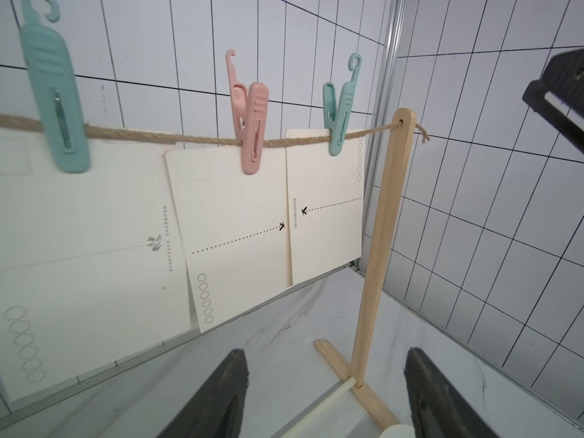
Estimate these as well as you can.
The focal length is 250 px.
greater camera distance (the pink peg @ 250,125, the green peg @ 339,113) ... The green peg.
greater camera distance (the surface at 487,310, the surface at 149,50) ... The surface at 487,310.
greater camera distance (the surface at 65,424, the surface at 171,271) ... The surface at 65,424.
